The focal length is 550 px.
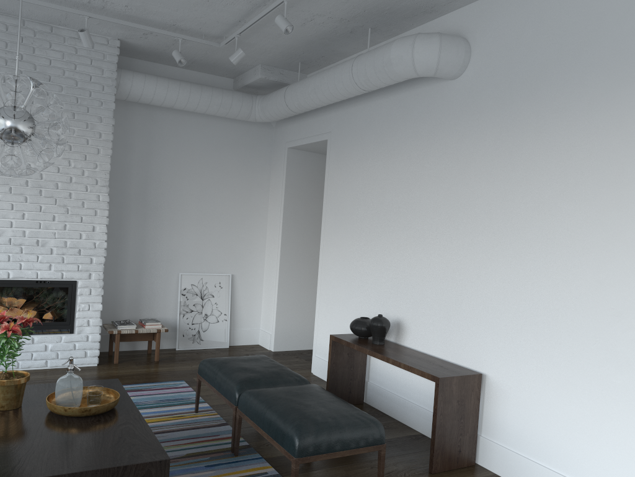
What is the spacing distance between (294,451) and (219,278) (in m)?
3.95

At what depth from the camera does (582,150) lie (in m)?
3.17

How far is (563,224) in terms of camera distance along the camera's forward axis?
3.25 m

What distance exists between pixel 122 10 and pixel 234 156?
232cm

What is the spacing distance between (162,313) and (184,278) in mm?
469

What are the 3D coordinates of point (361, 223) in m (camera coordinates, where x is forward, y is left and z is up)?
(5.09, -0.41, 0.14)

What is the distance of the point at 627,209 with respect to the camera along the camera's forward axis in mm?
2924

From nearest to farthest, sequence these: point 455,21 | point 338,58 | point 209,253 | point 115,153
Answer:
point 455,21
point 338,58
point 115,153
point 209,253

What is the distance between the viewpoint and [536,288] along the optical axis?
134 inches

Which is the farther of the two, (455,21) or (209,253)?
(209,253)

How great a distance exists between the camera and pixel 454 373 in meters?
3.63

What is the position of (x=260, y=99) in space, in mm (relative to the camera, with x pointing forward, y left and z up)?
(6226, 649, 1569)

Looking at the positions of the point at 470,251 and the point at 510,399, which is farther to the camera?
the point at 470,251

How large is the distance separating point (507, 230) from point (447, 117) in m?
1.06

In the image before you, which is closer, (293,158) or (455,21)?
(455,21)

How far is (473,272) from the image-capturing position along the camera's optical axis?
386 centimetres

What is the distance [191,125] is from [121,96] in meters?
0.95

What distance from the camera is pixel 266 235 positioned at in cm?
692

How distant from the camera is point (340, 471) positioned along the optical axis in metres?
3.45

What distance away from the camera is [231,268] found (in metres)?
6.71

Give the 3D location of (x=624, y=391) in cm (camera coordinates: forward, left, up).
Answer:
(289, -161, -80)

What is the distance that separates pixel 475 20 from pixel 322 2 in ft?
3.78

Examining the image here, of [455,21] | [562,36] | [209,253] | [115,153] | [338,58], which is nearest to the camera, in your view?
[562,36]
